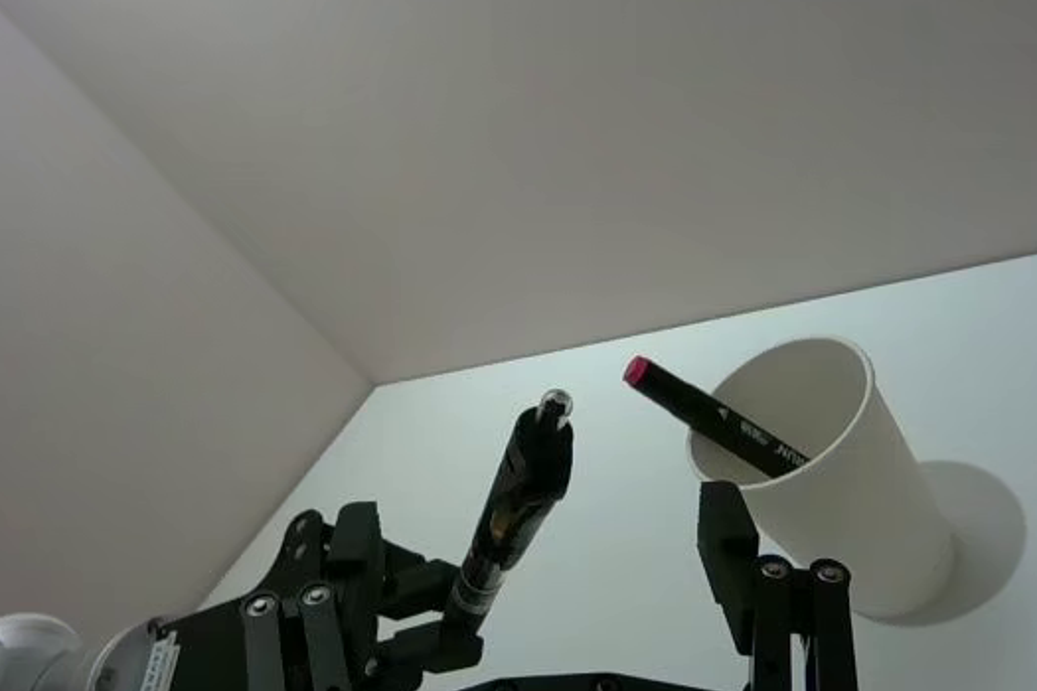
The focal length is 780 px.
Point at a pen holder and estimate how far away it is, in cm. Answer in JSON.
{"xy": [856, 504], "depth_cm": 31.1}
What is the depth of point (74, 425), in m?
0.834
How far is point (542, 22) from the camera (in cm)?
54.0
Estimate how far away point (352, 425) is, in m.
0.980
